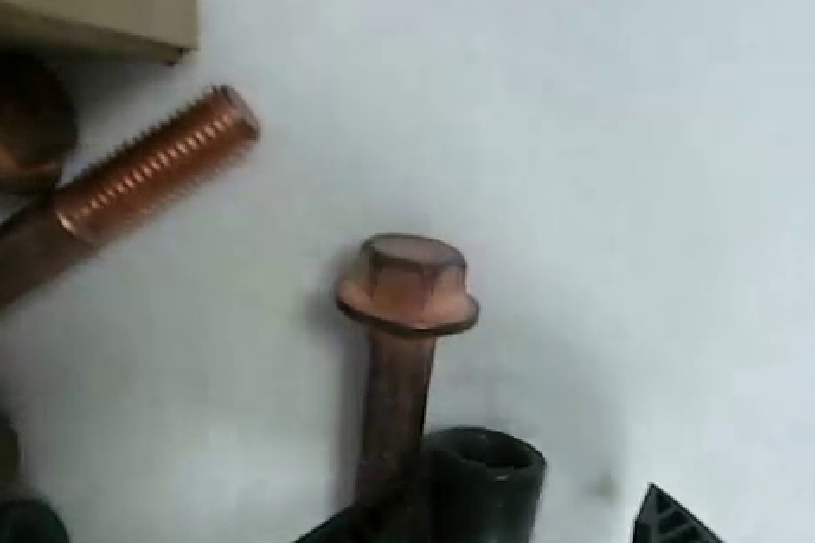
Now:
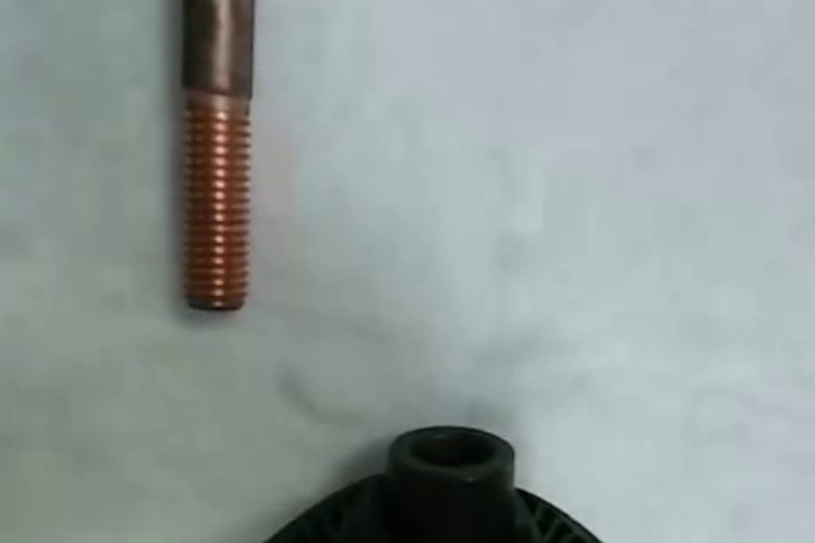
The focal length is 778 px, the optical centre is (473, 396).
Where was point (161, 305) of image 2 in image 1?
out of view
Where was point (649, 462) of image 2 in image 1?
out of view
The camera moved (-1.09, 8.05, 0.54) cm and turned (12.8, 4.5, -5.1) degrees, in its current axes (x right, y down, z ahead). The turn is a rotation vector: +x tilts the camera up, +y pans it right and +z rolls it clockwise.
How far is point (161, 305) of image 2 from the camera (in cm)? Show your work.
Match in image 1: out of view, so can't triangulate
Depth by eye ≈ 12.1 cm
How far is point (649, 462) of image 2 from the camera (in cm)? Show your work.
Match in image 1: out of view, so can't triangulate
Depth by eye ≈ 12.6 cm
